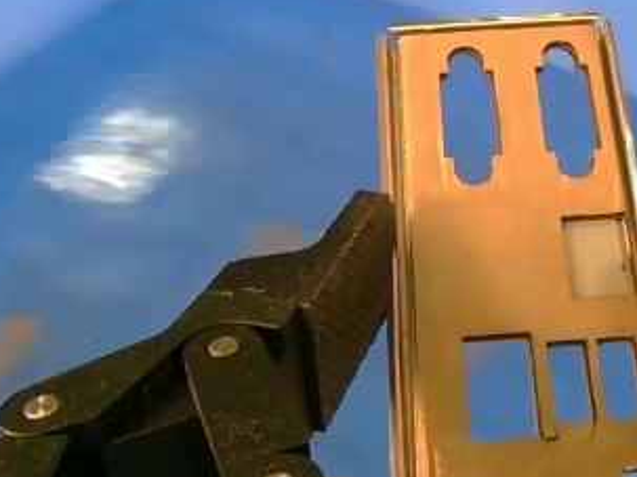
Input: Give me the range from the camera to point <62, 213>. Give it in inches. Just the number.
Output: 13.4
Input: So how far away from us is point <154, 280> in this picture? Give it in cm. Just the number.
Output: 31.7
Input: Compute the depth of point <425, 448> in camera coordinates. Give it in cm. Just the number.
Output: 15.2
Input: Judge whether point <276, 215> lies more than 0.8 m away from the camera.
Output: No.
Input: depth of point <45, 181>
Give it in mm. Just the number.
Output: 351
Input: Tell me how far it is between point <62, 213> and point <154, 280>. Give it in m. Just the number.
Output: 0.049
